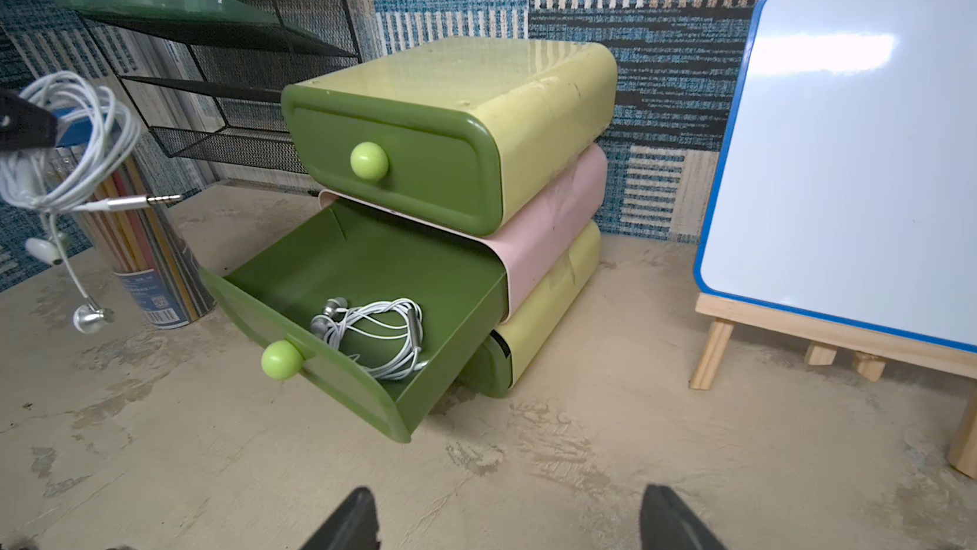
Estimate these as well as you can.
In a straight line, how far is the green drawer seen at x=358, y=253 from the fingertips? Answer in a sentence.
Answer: The gap from the gripper tips to the green drawer seen at x=358, y=253 is around 33.6 cm.
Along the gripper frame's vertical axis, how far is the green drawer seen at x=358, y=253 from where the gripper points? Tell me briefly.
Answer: Move 5.8 cm down.
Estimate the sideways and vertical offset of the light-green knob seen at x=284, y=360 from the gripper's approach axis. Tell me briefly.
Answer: You'd move 14.4 cm to the left and 6.3 cm down.
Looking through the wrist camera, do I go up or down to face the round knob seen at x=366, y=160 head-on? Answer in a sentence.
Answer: In image space, the end effector points at the round knob seen at x=366, y=160 after moving up.
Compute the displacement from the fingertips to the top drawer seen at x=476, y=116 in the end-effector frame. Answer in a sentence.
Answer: The TCP reaches the top drawer seen at x=476, y=116 after a tool-frame translation of 2.1 cm to the left, 6.8 cm up and 17.4 cm forward.
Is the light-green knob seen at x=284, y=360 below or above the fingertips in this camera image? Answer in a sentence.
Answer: The light-green knob seen at x=284, y=360 appears above the fingertips in the camera image.
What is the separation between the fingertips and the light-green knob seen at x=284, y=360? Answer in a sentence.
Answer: Measured from the fingertips, the light-green knob seen at x=284, y=360 is 21.0 cm away.
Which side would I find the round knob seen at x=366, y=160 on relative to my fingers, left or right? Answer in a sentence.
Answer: Measured against the claw, the round knob seen at x=366, y=160 lies left.
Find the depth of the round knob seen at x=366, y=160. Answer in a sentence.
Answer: The camera is separated from the round knob seen at x=366, y=160 by 26.3 cm.
